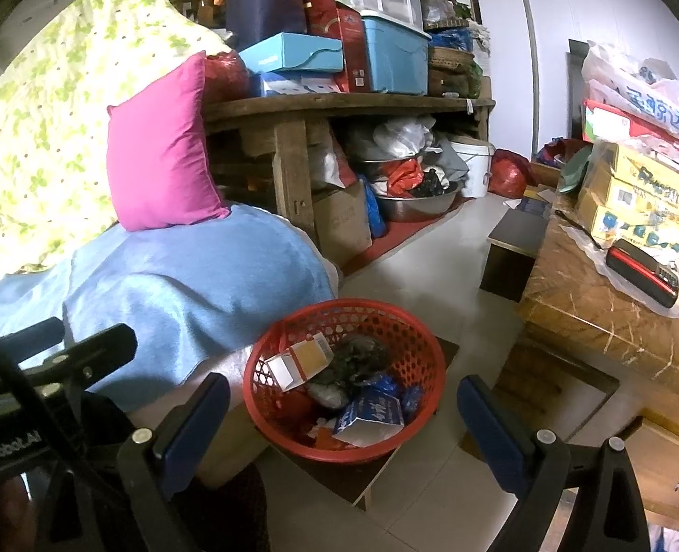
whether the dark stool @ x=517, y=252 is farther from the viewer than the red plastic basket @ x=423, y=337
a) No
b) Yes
b
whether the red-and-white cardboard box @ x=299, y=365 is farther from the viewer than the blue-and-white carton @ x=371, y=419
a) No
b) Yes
b
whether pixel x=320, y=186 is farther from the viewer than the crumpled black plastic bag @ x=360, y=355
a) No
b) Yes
b
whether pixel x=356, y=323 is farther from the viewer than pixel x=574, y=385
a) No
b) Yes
b
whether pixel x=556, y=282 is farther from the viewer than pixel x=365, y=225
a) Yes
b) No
b
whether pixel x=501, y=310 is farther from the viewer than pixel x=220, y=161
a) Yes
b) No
b
